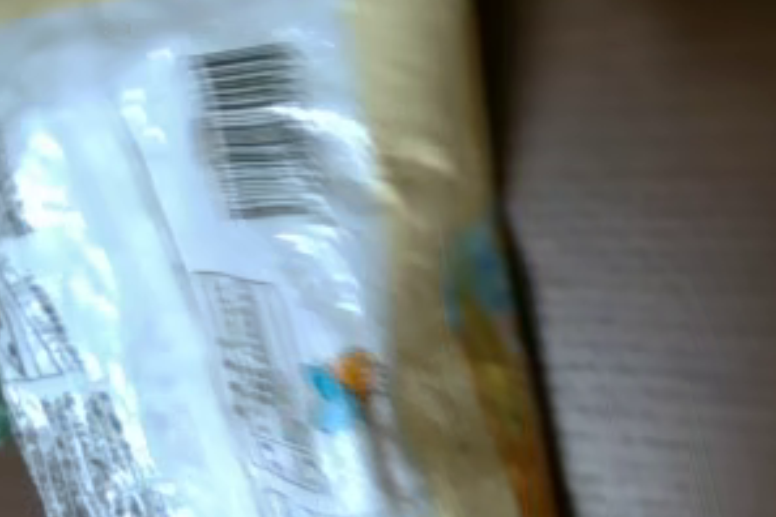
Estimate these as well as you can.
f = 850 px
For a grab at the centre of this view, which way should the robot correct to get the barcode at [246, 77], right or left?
Left.
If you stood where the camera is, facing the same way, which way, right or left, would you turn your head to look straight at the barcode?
Left.
